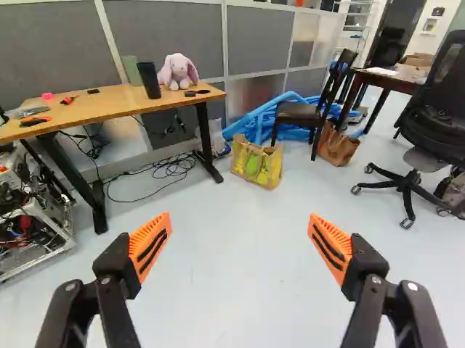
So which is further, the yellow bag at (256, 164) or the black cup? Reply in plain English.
Between the yellow bag at (256, 164) and the black cup, the object deeper in the scene is the yellow bag.
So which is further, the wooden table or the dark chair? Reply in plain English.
Between the wooden table and the dark chair, the object deeper in the scene is the dark chair.
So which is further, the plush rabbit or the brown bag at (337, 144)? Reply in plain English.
Between the plush rabbit and the brown bag at (337, 144), the object deeper in the scene is the brown bag.
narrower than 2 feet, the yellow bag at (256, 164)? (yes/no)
yes
